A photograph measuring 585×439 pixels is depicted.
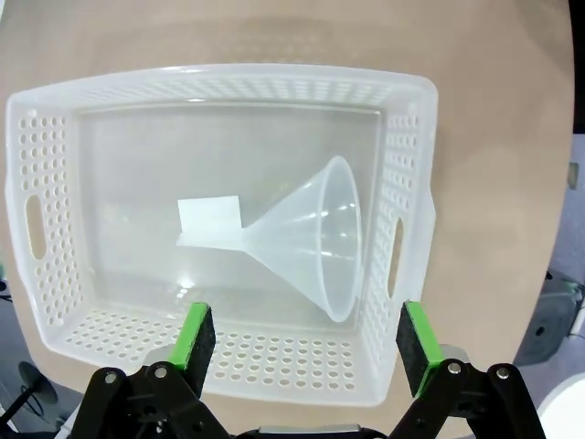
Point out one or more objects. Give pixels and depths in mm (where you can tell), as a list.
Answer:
- white paper slip (208,217): 258 mm
- clear funnel (315,238)

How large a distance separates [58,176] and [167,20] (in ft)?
0.526

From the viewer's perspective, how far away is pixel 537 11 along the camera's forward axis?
19.0cm

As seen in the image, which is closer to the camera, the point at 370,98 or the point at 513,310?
the point at 370,98

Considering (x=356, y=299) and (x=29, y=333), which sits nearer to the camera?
(x=356, y=299)

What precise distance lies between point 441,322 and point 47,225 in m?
0.355

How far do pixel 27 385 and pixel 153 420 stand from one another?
8.118ft

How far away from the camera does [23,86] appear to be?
23.3 cm

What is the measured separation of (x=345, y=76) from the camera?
0.522ft

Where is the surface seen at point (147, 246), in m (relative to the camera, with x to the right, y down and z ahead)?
(-0.128, 0.019, 0.269)

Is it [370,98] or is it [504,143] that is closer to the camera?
[370,98]

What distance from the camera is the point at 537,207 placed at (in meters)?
0.238

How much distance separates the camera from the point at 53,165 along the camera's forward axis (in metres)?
0.228

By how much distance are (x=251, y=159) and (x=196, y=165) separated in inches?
1.74

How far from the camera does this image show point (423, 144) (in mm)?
166

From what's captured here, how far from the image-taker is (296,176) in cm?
24.6

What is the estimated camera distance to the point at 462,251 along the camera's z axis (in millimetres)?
254

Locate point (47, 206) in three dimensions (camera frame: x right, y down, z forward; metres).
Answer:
(-0.207, -0.016, 0.224)
